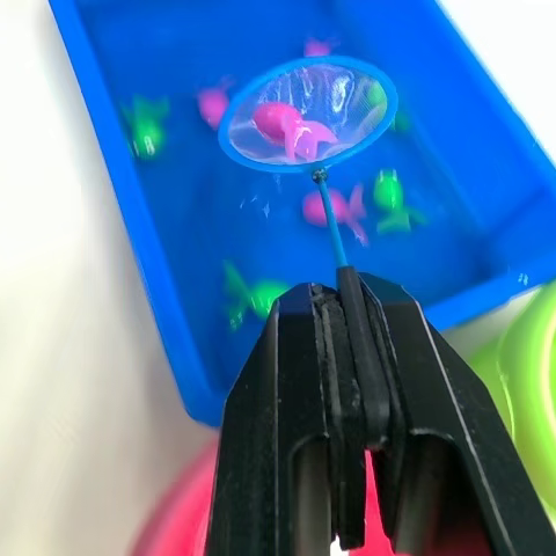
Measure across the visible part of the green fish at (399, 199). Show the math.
Physical size ≈ 2.9 cm
Opposite edges: (398, 178), (402, 229)
Size in the image = √((402 - 398)² + (229 - 178)²) = 51 px
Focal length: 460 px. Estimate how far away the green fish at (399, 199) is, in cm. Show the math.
Distance from the camera = focal length · physical size / size in the image = 460 · 2.9 / 51 = 26.2 cm
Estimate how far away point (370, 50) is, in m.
0.294
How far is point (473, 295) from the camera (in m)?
0.192
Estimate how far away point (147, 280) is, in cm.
19.1
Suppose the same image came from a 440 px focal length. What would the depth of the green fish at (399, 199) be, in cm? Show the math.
Distance from the camera = focal length · physical size / size in the image = 440 · 2.9 / 51 = 25.0 cm
